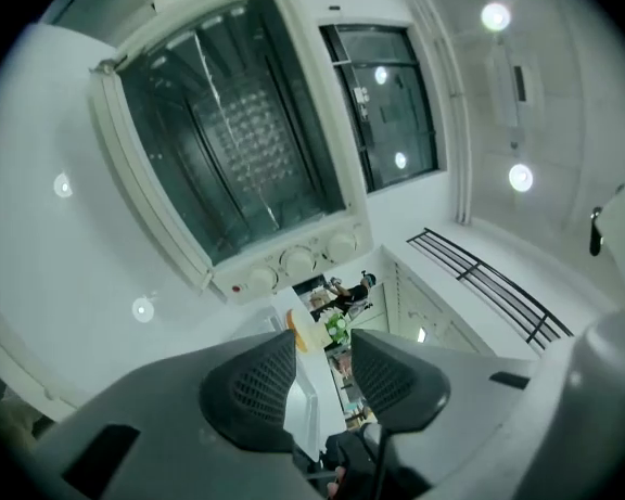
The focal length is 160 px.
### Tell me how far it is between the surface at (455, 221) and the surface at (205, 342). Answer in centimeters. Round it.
approximately 522 centimeters

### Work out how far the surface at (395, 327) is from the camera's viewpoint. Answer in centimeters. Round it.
approximately 530 centimeters

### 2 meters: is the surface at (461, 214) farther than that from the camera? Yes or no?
yes

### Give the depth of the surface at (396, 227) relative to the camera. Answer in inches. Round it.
approximately 132 inches

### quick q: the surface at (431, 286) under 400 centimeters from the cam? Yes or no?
yes

